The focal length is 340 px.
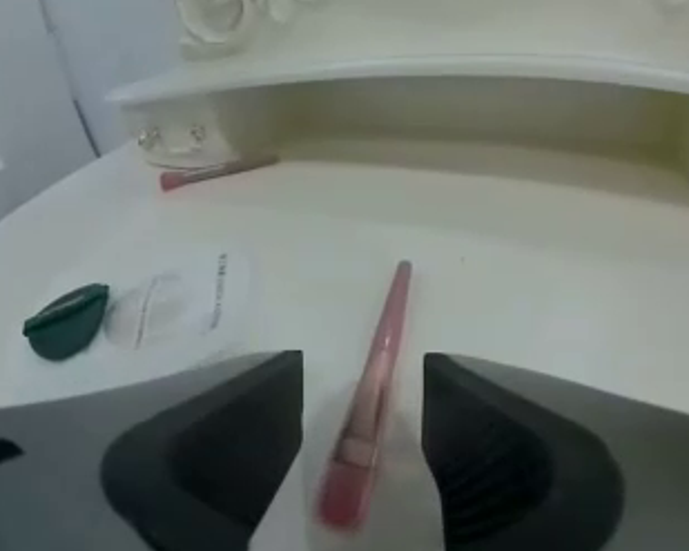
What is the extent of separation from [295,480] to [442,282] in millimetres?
107

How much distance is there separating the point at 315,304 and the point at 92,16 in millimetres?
787

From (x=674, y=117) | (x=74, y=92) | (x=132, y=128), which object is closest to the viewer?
(x=674, y=117)

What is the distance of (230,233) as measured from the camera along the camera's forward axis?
22.7 cm

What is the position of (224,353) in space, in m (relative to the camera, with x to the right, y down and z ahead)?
(-0.055, 0.037, 0.156)

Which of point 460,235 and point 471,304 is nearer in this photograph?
point 471,304

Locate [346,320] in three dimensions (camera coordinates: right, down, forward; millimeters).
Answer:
(1, 21, 160)

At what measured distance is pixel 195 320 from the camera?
0.17 m

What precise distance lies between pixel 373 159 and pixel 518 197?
0.408 feet

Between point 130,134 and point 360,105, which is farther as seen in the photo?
point 130,134

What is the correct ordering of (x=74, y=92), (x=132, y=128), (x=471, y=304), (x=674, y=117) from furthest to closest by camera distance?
1. (x=74, y=92)
2. (x=132, y=128)
3. (x=674, y=117)
4. (x=471, y=304)

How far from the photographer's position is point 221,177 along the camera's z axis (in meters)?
0.30

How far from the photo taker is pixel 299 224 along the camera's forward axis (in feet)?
0.72

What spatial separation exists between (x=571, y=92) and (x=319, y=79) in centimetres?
19.9

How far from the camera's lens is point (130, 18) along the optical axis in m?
0.43

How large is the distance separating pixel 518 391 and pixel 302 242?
0.15m

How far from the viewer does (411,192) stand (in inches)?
8.83

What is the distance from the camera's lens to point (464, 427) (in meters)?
0.09

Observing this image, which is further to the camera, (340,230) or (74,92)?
(74,92)

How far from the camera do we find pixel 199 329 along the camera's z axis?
0.17 meters

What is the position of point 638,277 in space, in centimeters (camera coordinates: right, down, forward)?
(14.5, 0.9, 13.7)

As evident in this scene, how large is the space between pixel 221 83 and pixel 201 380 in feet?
0.75

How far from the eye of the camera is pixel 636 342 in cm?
11.7
